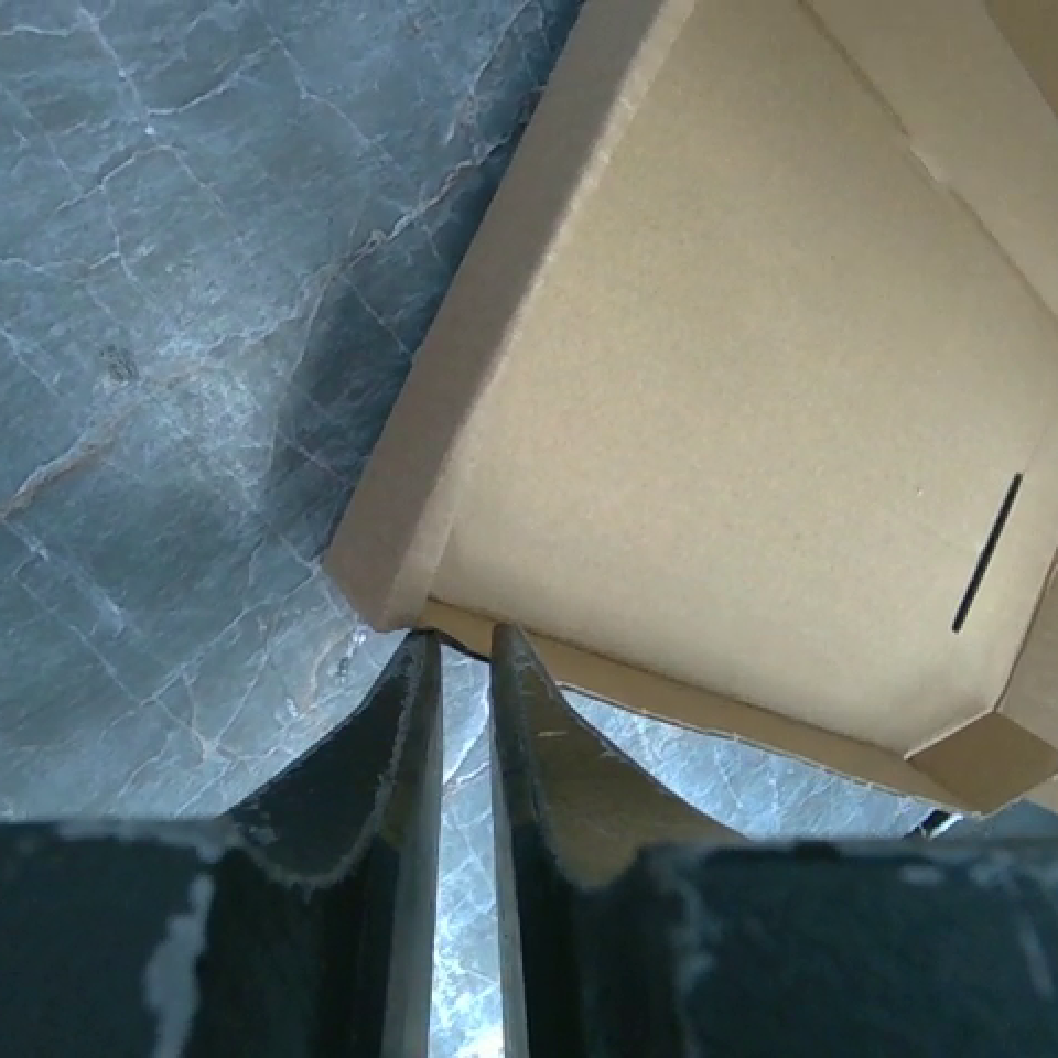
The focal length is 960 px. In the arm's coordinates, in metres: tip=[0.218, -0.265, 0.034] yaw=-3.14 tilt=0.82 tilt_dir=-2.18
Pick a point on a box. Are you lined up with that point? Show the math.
Box: at (794, 452)
Going straight down, the gripper lands at: (388, 606)
Offset right in the picture ≈ 0.102 m
Offset up in the picture ≈ 0.019 m
Picture right, in the arm's axes = (cos(yaw), sin(yaw)) = (cos(-3.14), sin(-3.14)) = (-1.000, -0.002)
Picture up, in the arm's axes = (-sin(yaw), cos(yaw)) = (0.002, -1.000)
Move = offset right × picture right + offset up × picture up = 0.102 × (-1.000, -0.002) + 0.019 × (0.002, -1.000) = (-0.102, -0.019) m
Target = tip + move = (0.218, -0.265) + (-0.102, -0.019) = (0.116, -0.284) m
Distance to move = √((-0.102)² + (-0.019)²) = 0.104 m
Lined up (within 0.02 m)? 0.104 ≥ 0.02, so no
